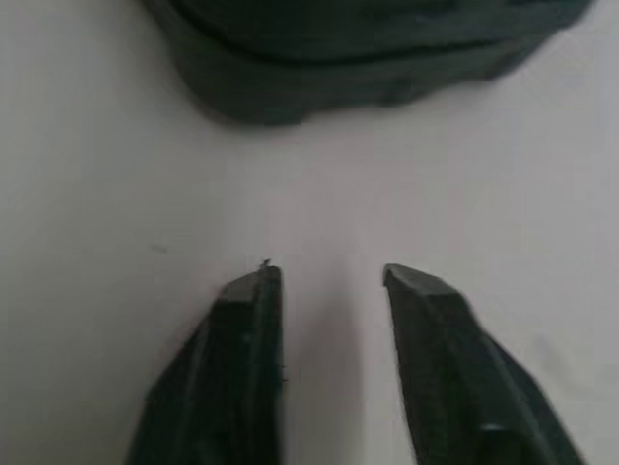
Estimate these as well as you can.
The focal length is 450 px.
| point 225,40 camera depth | 9.5 centimetres. |
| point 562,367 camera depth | 12.1 centimetres. |
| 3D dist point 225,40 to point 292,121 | 3.7 centimetres. |
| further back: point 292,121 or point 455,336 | Point 292,121. |
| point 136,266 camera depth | 10.4 centimetres. |
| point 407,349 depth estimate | 8.4 centimetres. |
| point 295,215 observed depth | 12.0 centimetres. |
